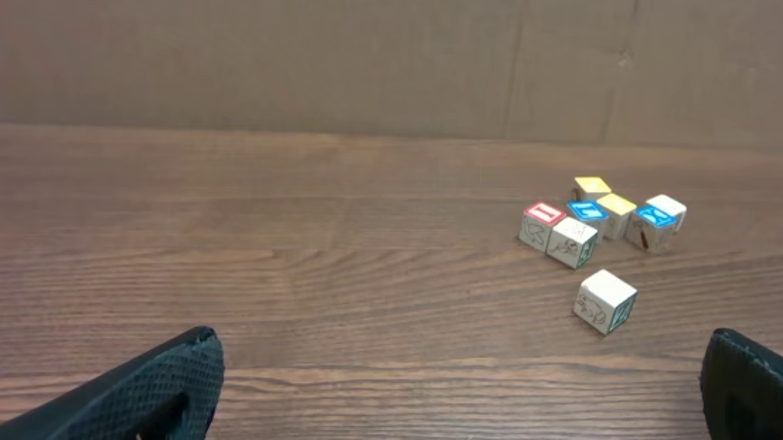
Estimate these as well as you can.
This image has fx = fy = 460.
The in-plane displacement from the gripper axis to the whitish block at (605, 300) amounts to 10.8 cm right and 14.2 cm down.
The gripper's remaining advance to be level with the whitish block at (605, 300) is 18.9 cm.
